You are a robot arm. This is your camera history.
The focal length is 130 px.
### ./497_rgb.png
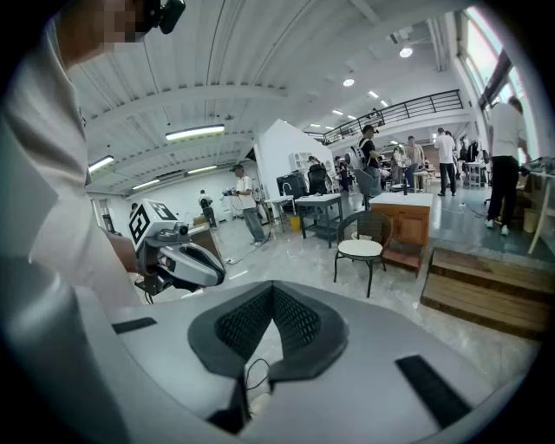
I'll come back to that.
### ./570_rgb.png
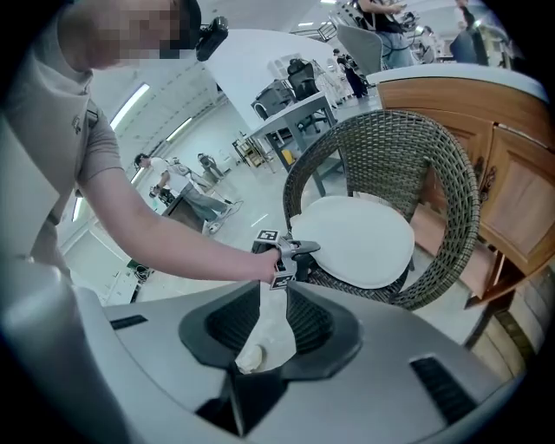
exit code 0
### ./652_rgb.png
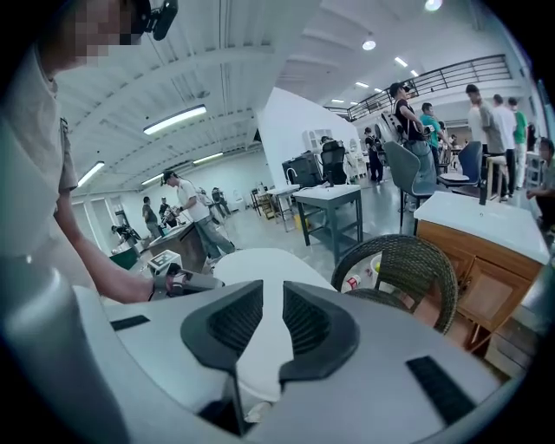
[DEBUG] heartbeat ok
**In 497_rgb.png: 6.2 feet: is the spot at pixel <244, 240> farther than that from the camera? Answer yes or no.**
Yes.

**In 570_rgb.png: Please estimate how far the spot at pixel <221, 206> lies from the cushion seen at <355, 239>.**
Taking depth into account, the spot at pixel <221, 206> and the cushion seen at <355, 239> are 7.2 feet apart.

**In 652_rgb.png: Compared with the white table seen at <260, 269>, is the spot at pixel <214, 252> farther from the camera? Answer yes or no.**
Yes.

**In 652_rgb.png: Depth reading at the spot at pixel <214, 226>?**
The estimated depth of the spot at pixel <214, 226> from the camera is 6.4 feet.

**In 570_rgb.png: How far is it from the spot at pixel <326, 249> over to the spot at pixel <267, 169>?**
From the spot at pixel <326, 249> to the spot at pixel <267, 169> it is 8.2 feet.

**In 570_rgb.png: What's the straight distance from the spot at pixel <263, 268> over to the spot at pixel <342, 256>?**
The direct distance between the spot at pixel <263, 268> and the spot at pixel <342, 256> works out to 0.8 feet.

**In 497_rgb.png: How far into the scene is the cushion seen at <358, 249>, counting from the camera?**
The picture puts the cushion seen at <358, 249> at a depth of 3.6 feet.

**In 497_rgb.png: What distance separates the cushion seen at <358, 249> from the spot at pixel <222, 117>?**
The distance from the cushion seen at <358, 249> to the spot at pixel <222, 117> is 11.3 feet.

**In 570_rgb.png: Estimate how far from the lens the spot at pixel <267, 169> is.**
The depth of the spot at pixel <267, 169> is 8.5 feet.

